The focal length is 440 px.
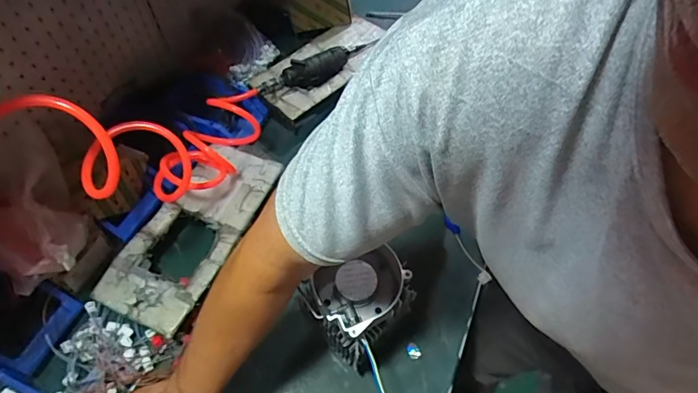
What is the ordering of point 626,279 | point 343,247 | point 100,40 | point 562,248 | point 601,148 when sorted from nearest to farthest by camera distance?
point 601,148 < point 626,279 < point 562,248 < point 343,247 < point 100,40

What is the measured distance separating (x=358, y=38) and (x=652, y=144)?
872 millimetres

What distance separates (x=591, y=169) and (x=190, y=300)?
59.3 centimetres

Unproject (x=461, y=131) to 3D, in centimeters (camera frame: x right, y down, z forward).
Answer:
(5.6, -3.3, 21.9)

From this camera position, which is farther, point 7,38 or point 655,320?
point 7,38

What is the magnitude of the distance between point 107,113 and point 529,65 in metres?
0.85

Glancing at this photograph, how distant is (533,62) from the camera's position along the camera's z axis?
0.623 ft

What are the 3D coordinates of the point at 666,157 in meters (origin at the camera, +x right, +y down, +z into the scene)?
(0.134, -0.016, 0.186)

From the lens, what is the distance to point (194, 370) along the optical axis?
458mm

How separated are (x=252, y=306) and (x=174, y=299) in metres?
0.30

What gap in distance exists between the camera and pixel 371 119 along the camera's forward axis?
252mm

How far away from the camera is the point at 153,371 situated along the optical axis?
0.65 m

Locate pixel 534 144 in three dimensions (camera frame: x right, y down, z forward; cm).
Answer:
(9.1, -2.6, 21.7)

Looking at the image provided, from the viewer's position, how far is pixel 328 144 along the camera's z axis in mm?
301

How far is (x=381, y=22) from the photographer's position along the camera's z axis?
1116mm

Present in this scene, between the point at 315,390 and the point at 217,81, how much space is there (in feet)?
1.97

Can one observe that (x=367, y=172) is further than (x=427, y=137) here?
Yes

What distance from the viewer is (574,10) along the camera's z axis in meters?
0.18

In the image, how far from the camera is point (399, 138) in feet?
0.80

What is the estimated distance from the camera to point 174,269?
2.776 ft

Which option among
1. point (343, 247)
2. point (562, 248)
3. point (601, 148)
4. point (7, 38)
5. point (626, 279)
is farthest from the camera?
point (7, 38)

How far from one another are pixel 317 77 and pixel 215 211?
0.36 m

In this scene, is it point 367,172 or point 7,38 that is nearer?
point 367,172
